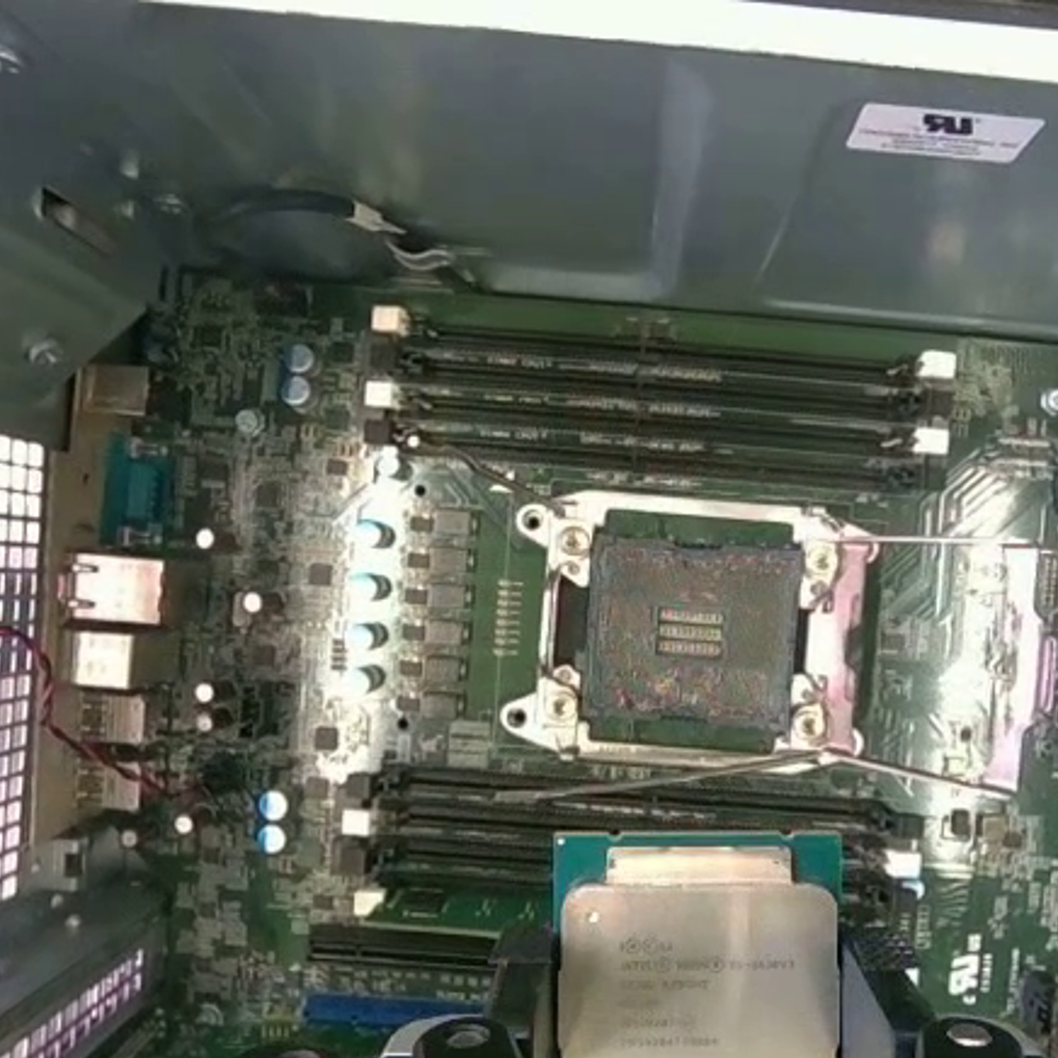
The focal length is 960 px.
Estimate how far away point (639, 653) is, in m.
0.273
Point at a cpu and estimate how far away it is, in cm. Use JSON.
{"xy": [697, 1005], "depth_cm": 14.4}
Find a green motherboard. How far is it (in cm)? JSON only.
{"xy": [234, 610], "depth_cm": 27.3}
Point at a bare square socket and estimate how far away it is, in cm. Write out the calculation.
Location: (697, 636)
Edge pixels: (543, 622), (853, 642)
Apparent span = sqrt((853 - 543)^2 + (642 - 622)^2) = 311 px
Actual span: about 8.7 cm
Distance from the camera = focal length * actual span / apparent span = 960 * 8.7 / 311 = 26.9 cm
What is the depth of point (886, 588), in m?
0.277
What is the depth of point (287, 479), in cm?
27.4
